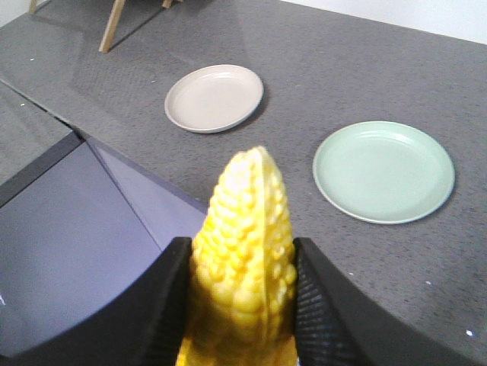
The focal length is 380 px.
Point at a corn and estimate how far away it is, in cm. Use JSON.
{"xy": [240, 301], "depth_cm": 10.0}
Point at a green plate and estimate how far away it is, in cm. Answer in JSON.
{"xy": [383, 171], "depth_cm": 59.4}
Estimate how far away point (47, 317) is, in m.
0.952
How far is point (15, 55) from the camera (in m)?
1.069
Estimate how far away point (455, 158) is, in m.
0.592
